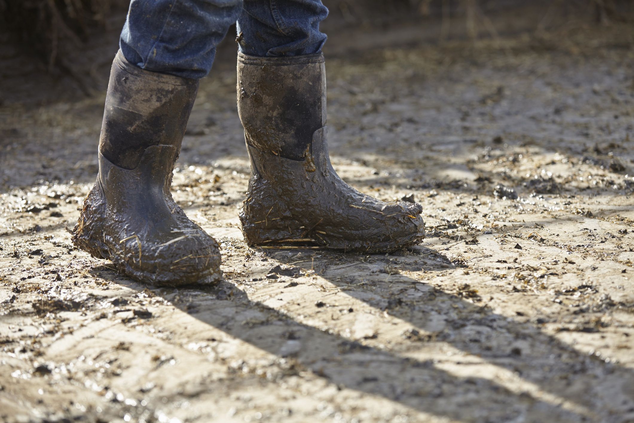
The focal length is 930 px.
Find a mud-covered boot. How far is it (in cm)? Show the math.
Position in the image: (144, 184)
Edge pixels: (120, 51), (154, 283)
Size in the image = √((154 − 120)² + (283 − 51)²) = 234 px
True size ≈ 37.1 cm
Depth = focal length × true size / size in the image = 930 × 37.1 / 234 = 147.4 cm
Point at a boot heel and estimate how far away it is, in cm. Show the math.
Position in the image: (92, 224)
Edge pixels: (91, 255), (97, 181)
Size in the image = √((97 − 91)² + (255 − 181)²) = 74 px
True size ≈ 12.4 cm
Depth = focal length × true size / size in the image = 930 × 12.4 / 74 = 155.8 cm
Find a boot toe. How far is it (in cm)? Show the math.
Position in the image: (185, 261)
Edge pixels: (144, 269), (219, 254)
Size in the image = √((219 − 144)² + (269 − 254)²) = 76 px
True size ≈ 11.9 cm
Depth = focal length × true size / size in the image = 930 × 11.9 / 76 = 145.6 cm
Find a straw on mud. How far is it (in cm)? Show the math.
Position in the image: (289, 247)
Edge pixels: (259, 246), (322, 248)
Size in the image = √((322 − 259)² + (248 − 246)²) = 63 px
True size ≈ 11.4 cm
Depth = focal length × true size / size in the image = 930 × 11.4 / 63 = 168.3 cm
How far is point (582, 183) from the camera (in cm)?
202.2
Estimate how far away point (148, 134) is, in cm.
147.1
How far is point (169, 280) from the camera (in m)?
1.451
